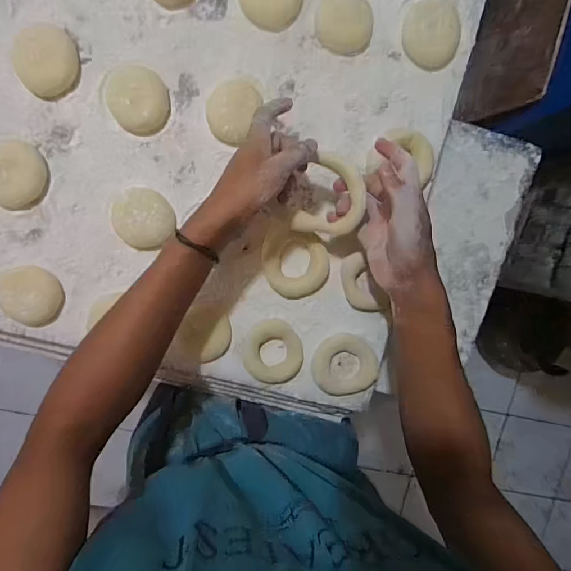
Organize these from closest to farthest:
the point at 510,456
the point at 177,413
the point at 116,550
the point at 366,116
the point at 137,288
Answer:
the point at 116,550, the point at 137,288, the point at 366,116, the point at 177,413, the point at 510,456

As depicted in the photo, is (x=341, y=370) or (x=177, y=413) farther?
(x=177, y=413)

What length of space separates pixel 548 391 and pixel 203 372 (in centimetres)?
154.0

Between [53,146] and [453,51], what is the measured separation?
44.2cm

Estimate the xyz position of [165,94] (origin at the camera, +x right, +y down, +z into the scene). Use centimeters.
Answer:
(-12.5, -19.9, 42.1)

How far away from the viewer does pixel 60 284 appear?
17.31 inches

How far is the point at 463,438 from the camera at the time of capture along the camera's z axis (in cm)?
37.9

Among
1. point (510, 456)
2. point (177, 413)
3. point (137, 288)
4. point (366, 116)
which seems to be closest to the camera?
point (137, 288)

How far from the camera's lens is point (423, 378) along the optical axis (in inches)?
15.22

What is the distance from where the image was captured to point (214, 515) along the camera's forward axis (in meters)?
0.282

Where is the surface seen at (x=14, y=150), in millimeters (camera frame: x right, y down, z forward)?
(-279, -139, 416)

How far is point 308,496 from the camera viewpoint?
12.74 inches

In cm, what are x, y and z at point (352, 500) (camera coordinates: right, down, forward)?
(5.4, 17.3, 32.5)

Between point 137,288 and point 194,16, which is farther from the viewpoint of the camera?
point 194,16

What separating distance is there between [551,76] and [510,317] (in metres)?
0.723

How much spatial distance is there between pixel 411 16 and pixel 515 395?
1.442 m

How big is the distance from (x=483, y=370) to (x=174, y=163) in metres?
1.440

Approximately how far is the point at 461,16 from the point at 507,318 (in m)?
1.020

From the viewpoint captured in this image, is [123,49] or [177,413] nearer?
[123,49]

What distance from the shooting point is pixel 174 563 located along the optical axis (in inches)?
9.50

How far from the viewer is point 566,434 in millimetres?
1485

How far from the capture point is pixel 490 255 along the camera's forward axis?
57.8 centimetres

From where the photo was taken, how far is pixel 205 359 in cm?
45.2
